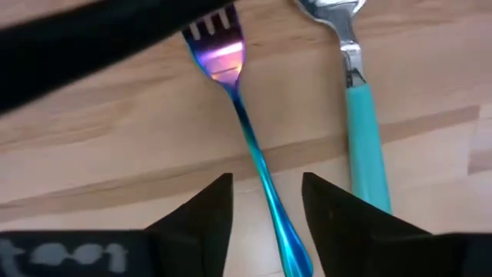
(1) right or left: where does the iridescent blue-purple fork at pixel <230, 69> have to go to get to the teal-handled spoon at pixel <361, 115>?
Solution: Right.
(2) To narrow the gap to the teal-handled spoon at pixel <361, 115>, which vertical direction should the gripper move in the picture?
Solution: Up.
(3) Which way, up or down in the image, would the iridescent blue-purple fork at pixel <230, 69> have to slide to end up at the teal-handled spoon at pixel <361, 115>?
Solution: Down.
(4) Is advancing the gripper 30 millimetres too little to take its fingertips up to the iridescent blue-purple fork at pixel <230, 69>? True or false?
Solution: False.
